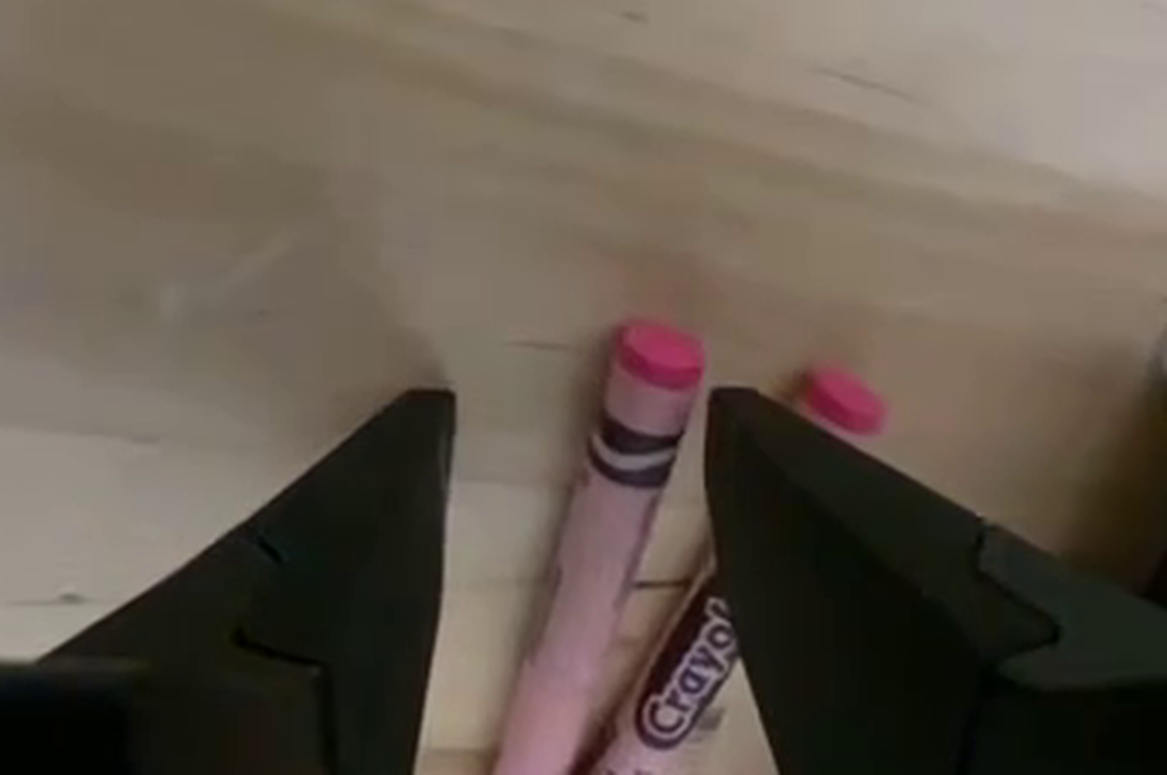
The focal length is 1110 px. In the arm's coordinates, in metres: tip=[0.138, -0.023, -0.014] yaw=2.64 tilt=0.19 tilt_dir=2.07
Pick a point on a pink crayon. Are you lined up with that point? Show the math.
Pink crayon: pixel (597, 555)
Where the gripper would land: (586, 427)
Error right in the image: about 0.001 m
Error up in the image: about -0.015 m
Image right, in the arm's axes = (cos(yaw), sin(yaw)) = (cos(2.64), sin(2.64)) = (-0.877, 0.481)
Image up, in the arm's axes = (-sin(yaw), cos(yaw)) = (-0.481, -0.877)
Move = error right * image right + error up * image up = 0.001 * (-0.877, 0.481) + (-0.015) * (-0.481, -0.877) = (0.006, 0.014) m
Target = tip + move = (0.138, -0.023) + (0.006, 0.014) = (0.144, -0.009) m
Length of the move = sqrt(0.006^2 + 0.014^2) = 0.015 m
Lined up (within 0.02 m)? 0.015 < 0.02, so yes
